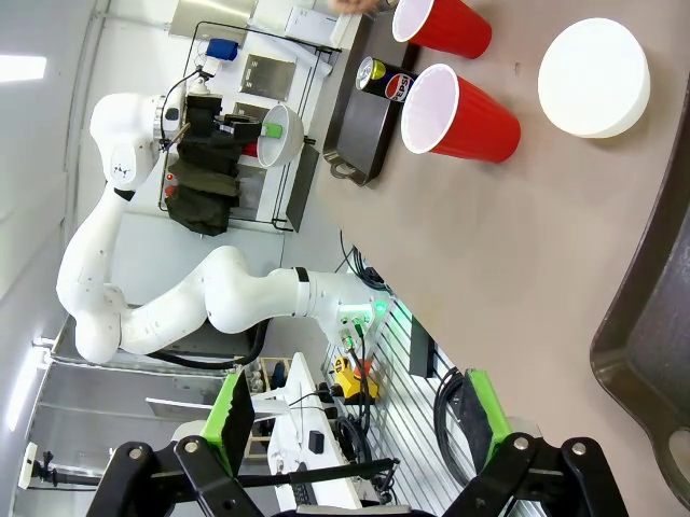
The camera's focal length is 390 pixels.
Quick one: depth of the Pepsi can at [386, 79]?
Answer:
roughly 19.5 in
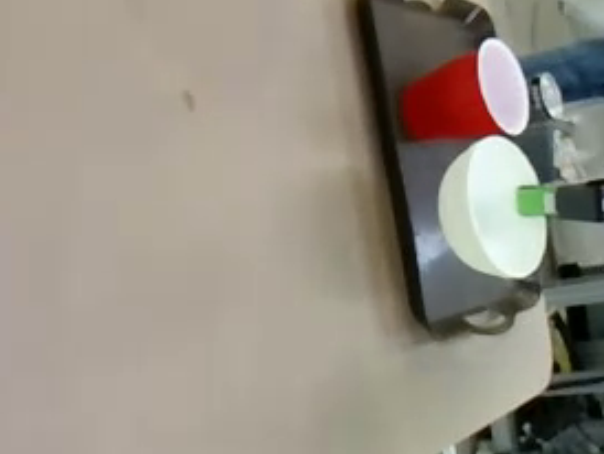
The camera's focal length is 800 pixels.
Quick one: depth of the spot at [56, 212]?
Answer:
roughly 19.8 in
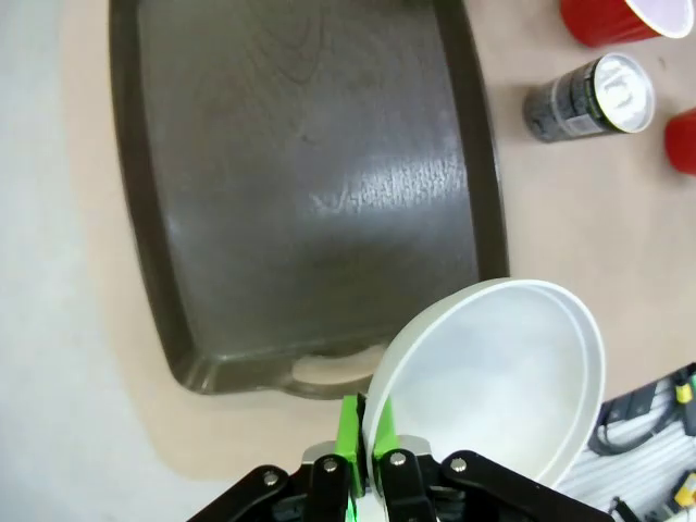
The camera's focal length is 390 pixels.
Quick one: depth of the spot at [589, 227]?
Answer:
roughly 12.4 in
